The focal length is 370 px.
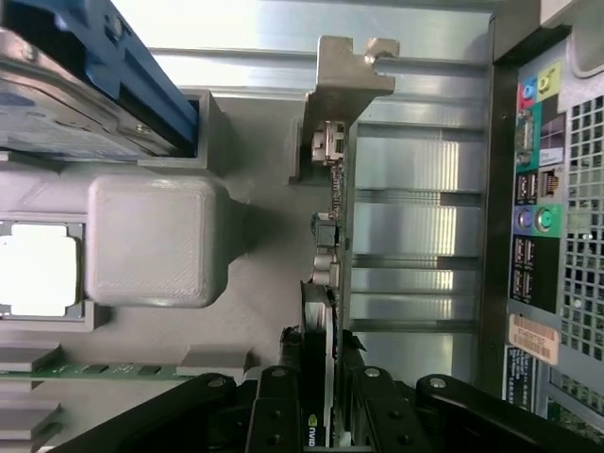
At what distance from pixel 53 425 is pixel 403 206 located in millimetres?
243

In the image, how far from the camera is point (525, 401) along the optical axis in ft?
0.706

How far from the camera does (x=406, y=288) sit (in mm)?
229

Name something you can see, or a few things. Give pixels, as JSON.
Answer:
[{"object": "gpu", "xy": [332, 217]}]

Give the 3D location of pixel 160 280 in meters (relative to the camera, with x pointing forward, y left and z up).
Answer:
(0.077, 0.029, -0.010)

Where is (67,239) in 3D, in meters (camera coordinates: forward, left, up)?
(0.200, 0.127, -0.005)

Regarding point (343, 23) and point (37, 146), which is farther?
point (343, 23)

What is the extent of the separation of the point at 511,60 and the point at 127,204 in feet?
0.713

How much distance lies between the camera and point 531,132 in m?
0.196

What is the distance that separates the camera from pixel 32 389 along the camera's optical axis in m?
0.193

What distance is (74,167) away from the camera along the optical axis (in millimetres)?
212

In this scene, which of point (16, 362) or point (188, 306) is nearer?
point (188, 306)

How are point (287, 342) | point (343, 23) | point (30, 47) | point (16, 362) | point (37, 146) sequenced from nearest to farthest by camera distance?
point (30, 47) → point (287, 342) → point (37, 146) → point (16, 362) → point (343, 23)

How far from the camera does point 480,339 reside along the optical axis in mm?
217

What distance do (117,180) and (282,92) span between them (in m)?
0.165

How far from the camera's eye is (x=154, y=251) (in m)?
0.077

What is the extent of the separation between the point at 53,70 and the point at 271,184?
14.2cm

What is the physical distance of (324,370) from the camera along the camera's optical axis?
132mm
